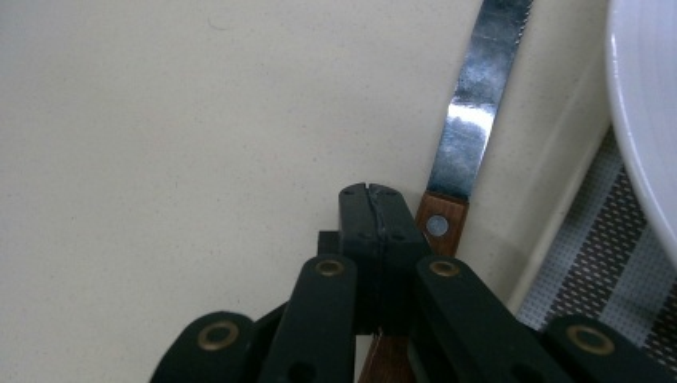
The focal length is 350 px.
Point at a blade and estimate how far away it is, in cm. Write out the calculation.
Position in the image: (468, 144)
Edges: (455, 87), (499, 101)
Apparent span = sqrt((499 - 455)^2 + (101 - 87)^2) = 46 px
Physical span: about 1.4 cm
Depth = focal length * physical span / apparent span = 350 * 1.4 / 46 = 10.7 cm
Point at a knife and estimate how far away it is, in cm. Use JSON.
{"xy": [443, 181], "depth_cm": 10.9}
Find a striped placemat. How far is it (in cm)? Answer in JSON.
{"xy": [607, 275], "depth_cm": 9.6}
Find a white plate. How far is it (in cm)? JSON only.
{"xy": [642, 19], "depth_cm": 7.5}
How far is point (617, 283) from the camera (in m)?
0.095
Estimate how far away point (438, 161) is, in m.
0.111
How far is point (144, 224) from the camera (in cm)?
13.6
